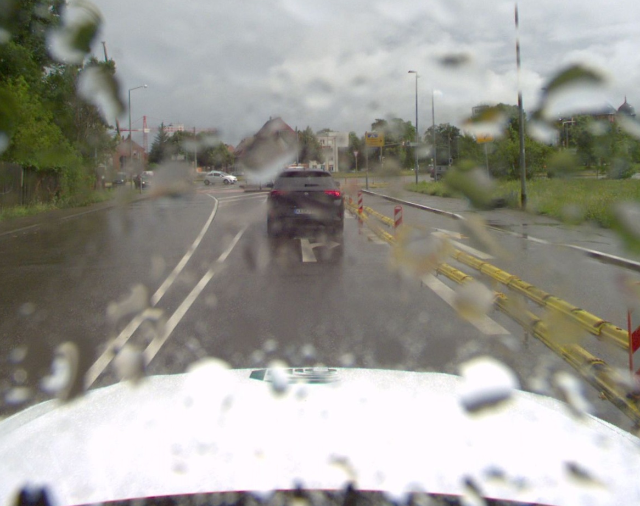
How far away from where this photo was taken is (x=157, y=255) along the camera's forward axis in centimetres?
999

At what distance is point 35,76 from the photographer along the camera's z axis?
27459mm

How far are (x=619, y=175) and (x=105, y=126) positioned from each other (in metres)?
38.8

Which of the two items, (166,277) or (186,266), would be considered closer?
(166,277)

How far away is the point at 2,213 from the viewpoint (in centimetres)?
1852

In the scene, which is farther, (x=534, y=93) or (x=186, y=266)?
(x=534, y=93)

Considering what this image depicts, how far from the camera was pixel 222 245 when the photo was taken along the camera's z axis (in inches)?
416

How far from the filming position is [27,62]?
27.0m

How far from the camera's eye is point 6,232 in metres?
14.3

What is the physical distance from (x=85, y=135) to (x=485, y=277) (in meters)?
31.2

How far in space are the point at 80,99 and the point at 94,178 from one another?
340 inches

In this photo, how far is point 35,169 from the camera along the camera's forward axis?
21.6m

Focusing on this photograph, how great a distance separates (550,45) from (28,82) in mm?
26573

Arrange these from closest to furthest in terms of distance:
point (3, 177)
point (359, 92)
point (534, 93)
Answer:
point (534, 93) < point (3, 177) < point (359, 92)

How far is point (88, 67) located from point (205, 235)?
3019cm

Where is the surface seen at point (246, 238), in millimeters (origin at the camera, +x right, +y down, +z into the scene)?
(-1678, -358, 11811)

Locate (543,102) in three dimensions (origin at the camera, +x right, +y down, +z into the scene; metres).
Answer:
(7.41, -5.01, 17.79)

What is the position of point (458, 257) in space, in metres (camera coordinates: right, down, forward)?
(2.27, 0.03, 9.20)

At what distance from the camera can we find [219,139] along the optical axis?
41.1 meters

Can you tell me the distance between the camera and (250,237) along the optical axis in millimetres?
11706

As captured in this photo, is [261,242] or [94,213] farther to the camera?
[94,213]

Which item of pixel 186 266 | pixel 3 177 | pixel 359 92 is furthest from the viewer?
pixel 359 92

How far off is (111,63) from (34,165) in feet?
65.2
